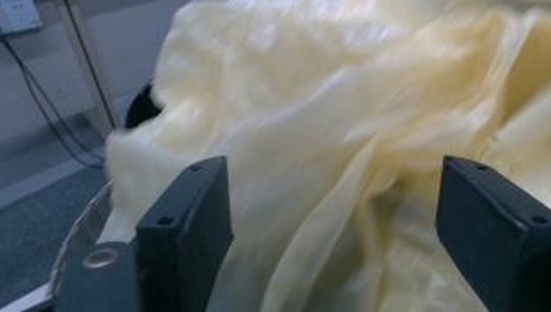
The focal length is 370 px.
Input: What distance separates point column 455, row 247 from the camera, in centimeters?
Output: 9.3
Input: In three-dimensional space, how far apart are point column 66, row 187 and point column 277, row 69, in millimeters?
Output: 1548
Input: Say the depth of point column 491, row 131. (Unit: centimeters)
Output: 13.4
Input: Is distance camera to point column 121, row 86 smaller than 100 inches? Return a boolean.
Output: True
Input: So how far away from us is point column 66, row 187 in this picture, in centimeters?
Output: 148.3
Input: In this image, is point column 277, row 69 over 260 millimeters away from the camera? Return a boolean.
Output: False
